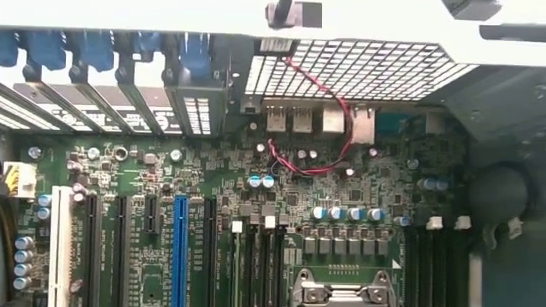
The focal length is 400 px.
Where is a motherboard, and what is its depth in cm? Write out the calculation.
Position in the image: (169, 248)
Opposite edges: (16, 283), (407, 259)
Size in the image = sqrt((407 - 16)^2 + (283 - 259)^2) = 392 px
Actual size: about 27.5 cm
Depth = focal length * actual size / size in the image = 400 * 27.5 / 392 = 28.1 cm
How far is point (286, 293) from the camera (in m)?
0.279
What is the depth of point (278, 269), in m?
0.276
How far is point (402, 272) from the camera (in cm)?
28.2
